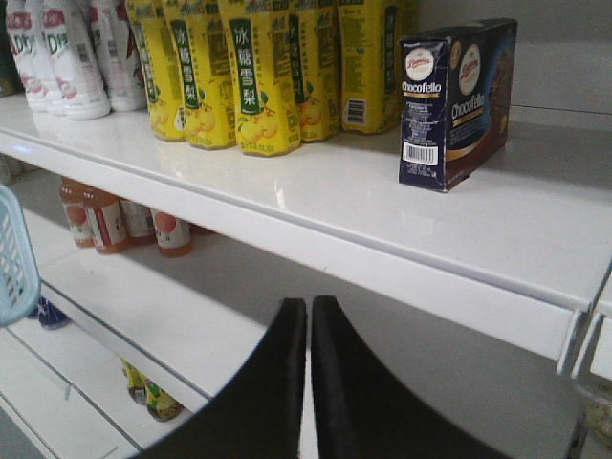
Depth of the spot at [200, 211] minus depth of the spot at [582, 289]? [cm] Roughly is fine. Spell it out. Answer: Seventeen centimetres
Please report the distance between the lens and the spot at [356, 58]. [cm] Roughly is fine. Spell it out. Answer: Fifty-one centimetres
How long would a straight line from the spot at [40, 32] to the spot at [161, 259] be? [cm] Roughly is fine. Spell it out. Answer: Forty-four centimetres
